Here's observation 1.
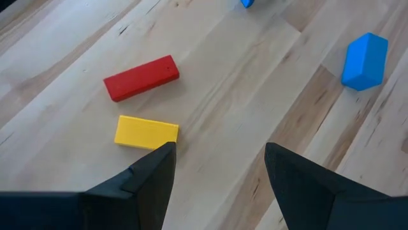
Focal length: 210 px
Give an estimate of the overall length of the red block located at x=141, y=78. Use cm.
7.6
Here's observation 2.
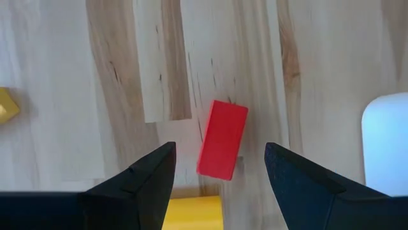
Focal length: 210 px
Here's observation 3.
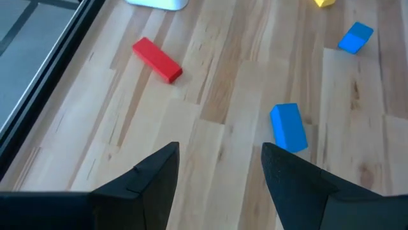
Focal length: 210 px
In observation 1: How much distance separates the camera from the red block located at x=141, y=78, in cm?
21.8
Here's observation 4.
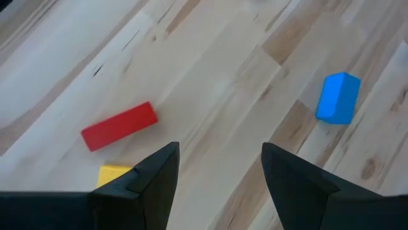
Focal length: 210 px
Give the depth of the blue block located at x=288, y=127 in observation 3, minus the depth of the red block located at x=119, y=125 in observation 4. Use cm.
4.8
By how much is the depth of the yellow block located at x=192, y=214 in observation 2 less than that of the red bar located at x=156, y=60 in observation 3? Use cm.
15.1
